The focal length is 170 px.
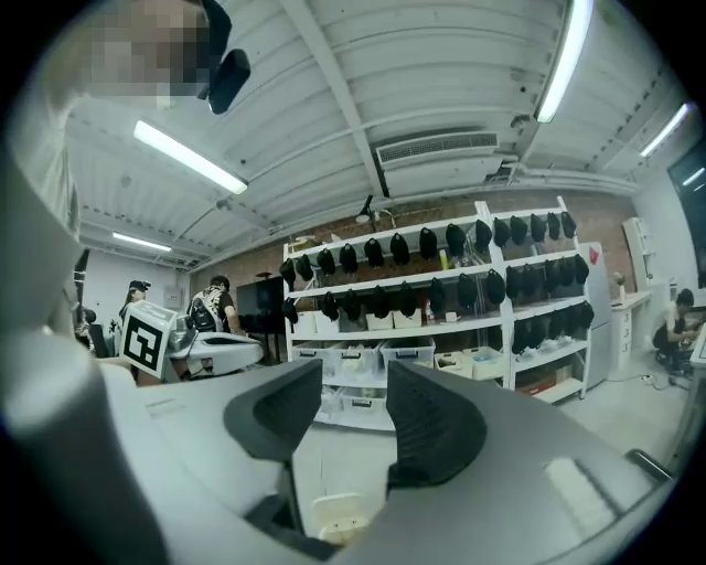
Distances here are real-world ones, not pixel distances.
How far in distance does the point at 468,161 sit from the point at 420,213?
824 millimetres

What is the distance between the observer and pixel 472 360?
41.49 inches

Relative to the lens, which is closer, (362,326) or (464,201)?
(362,326)

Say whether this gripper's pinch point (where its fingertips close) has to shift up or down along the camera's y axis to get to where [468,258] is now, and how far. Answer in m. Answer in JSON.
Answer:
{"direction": "up", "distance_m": 0.259}

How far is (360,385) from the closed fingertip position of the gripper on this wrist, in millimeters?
1468

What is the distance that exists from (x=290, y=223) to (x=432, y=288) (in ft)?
7.488

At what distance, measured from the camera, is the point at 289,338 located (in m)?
1.592

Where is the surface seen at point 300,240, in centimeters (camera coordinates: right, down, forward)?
(-61.5, -44.6, 172.8)

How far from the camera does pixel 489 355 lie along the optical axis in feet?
3.549

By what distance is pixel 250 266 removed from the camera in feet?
9.264

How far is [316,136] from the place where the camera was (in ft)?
4.258

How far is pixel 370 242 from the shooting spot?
4.628ft

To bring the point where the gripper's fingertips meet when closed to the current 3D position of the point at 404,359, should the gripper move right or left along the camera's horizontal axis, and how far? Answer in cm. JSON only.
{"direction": "right", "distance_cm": 36.5}

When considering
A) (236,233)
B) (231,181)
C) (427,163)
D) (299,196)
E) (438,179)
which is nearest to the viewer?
(231,181)

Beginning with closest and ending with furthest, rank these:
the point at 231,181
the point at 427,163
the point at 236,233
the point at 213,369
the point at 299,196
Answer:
the point at 213,369
the point at 231,181
the point at 427,163
the point at 299,196
the point at 236,233

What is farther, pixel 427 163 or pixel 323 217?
pixel 323 217

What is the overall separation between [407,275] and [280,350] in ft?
6.653

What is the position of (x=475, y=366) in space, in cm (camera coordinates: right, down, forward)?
(84.5, 61.2, 95.7)

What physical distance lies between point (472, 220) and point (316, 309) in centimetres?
201.7

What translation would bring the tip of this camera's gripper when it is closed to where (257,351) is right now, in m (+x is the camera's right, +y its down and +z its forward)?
(-0.136, 0.048, 0.100)

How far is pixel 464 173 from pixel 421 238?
1.128 metres

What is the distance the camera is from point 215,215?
219.0 cm

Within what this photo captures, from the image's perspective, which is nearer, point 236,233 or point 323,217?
point 323,217

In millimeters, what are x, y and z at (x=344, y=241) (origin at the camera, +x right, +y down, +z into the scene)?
(-116, -372, 1521)

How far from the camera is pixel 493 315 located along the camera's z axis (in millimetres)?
1210

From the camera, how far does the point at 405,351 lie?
1.180m

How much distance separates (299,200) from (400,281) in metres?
2.007
